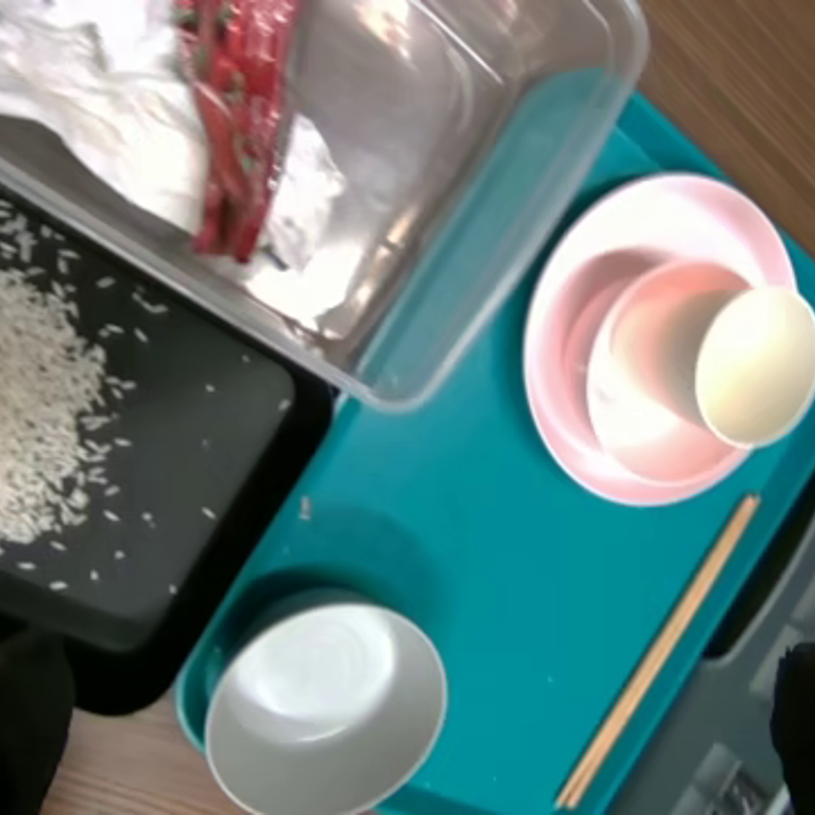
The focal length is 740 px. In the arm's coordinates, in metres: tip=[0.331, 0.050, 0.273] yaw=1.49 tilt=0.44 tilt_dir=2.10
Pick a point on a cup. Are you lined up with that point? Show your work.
Cup: pixel (718, 347)
Going straight down, the gripper lands at: (213, 363)
Offset right in the image: about 0.217 m
Offset up in the image: about 0.012 m
Image right, in the arm's axes = (cos(yaw), sin(yaw)) = (cos(1.49), sin(1.49)) = (0.081, 0.997)
Image up, in the arm's axes = (-sin(yaw), cos(yaw)) = (-0.997, 0.081)
Move = offset right * image right + offset up * image up = 0.217 * (0.081, 0.997) + 0.012 * (-0.997, 0.081) = (0.006, 0.217) m
New position = tip + move = (0.331, 0.050) + (0.006, 0.217) = (0.337, 0.267) m
Length of the move = sqrt(0.006^2 + 0.217^2) = 0.217 m
Lined up (within 0.02 m)? 0.217 >= 0.02, so no
